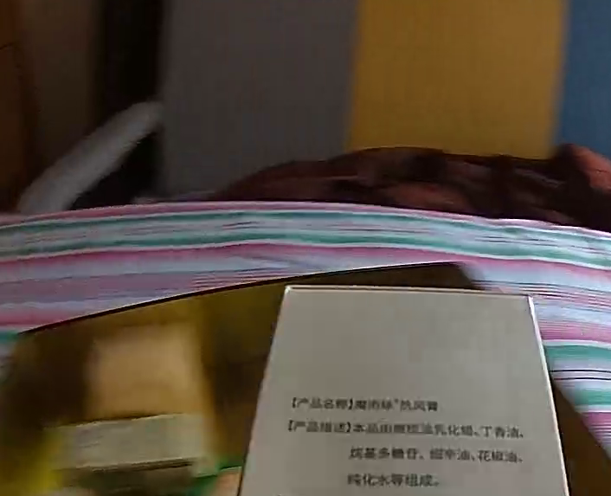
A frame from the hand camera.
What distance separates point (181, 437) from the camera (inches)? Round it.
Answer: The depth is 9 inches.
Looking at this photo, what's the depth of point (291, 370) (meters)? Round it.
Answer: 0.10 meters from the camera.
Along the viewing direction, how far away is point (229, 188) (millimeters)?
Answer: It's roughly 816 millimeters from the lens.
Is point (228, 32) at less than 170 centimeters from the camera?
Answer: yes
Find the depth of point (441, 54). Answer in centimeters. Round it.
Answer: The depth is 92 centimeters.
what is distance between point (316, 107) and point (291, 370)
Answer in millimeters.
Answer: About 935 millimeters, straight-line.
